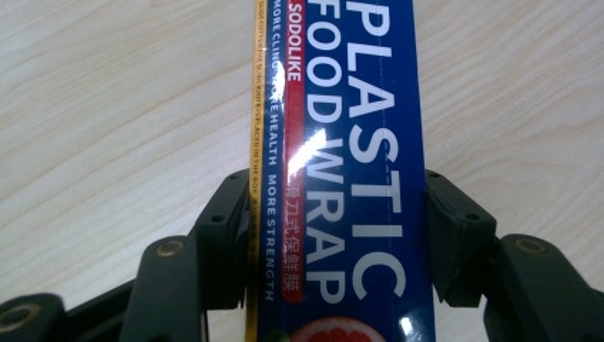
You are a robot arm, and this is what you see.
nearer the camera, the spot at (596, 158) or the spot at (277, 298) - The spot at (277, 298)
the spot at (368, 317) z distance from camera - 0.08 m
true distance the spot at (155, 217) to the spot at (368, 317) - 0.11 m
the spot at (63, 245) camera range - 0.14 m
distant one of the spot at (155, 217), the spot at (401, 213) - The spot at (155, 217)
